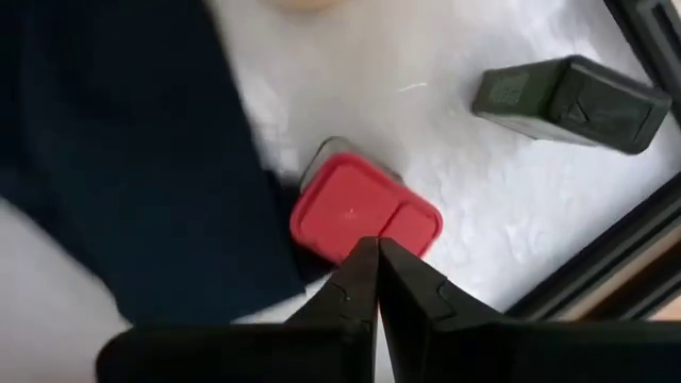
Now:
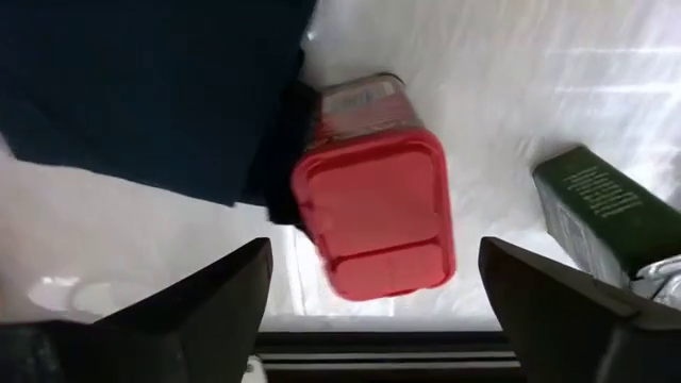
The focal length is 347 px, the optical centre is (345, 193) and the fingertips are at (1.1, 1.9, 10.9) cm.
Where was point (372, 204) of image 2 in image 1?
[347, 213]
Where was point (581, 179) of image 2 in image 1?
[496, 92]
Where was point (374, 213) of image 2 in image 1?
[353, 217]
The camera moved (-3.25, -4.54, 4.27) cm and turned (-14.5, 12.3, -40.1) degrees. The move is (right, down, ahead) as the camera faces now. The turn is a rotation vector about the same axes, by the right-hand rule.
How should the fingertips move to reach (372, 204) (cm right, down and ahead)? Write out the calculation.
Match in image 1: (347, 213)
Lens distortion: small
Corrected for the turn = (347, 213) rotated by (14.5, -12.3, 40.1) degrees = (293, 101)
Parallax in y = 101 − 204 = -103 px
Pixels from centre = 101 − 193 = -92 px
Depth = (focal length × move down − pixels from centre × move ahead) ÷ parallax = (347 × (-4.54) − (-92) × 4.27) ÷ (-103) = (-1575.38 − (-392.84)) ÷ (-103) = -1182.54 ÷ (-103) = 11.5 cm
Right of the camera = (x − centre x) × depth ÷ focal length = (372 − 345) × 11.5 ÷ 347 = 0.9 cm
Down from the camera = (y − centre y) × depth ÷ focal length = (204 − 193) × 11.5 ÷ 347 = 0.4 cm
From the fingertips = (right, down, depth) − fingertips = (0.9, 0.4, 11.5) − (1.1, 1.9, 10.9) = (-0.2, -1.5, 0.6) cm
Between the fingers? maybe
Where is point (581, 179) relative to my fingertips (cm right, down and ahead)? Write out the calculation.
Match in image 1: (496, 92)
Lens distortion: small
Corrected for the turn = (496, 92) rotated by (14.5, -12.3, 40.1) degrees = (483, 108)
Parallax in x = 483 − 581 = -98 px
Pixels from centre = 483 − 345 = 138 px
Depth = (focal length × move right − pixels from centre × move ahead) ÷ parallax = (347 × (-3.25) − 138 × 4.27) ÷ (-98) = (-1127.75 − 589.26) ÷ (-98) = -1717.01 ÷ (-98) = 17.5 cm
Right of the camera = (x − centre x) × depth ÷ focal length = (581 − 345) × 17.5 ÷ 347 = 11.9 cm
Down from the camera = (y − centre y) × depth ÷ focal length = (179 − 193) × 17.5 ÷ 347 = -0.7 cm
From the fingertips = (right, down, depth) − fingertips = (11.9, -0.7, 17.5) − (1.1, 1.9, 10.9) = (10.8, -2.6, 6.6) cm
Between the fingers? no
